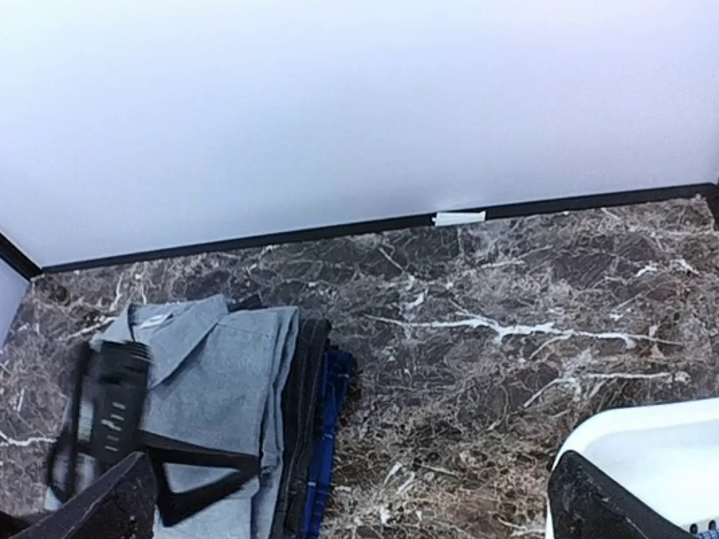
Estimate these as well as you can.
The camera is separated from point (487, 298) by 466 millimetres.
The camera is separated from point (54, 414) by 531 millimetres.
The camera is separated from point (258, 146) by 507 millimetres.
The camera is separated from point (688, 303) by 389 millimetres.
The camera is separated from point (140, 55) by 407 millimetres.
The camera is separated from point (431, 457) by 388 millimetres.
